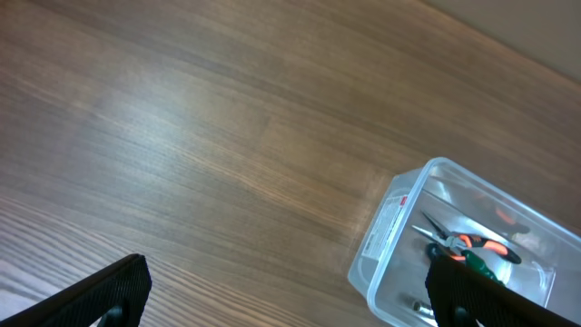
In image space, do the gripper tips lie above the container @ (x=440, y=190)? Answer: No
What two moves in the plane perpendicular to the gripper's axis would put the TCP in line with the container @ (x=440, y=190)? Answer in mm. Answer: 216 mm right / 148 mm down
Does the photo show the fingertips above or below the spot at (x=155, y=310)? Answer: Above
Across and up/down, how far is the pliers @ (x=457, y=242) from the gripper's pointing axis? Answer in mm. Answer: 233 mm right / 207 mm down
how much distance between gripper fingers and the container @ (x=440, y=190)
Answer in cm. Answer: Approx. 39.5 cm
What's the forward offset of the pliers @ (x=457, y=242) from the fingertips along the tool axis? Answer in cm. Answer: Approx. 25.3 cm
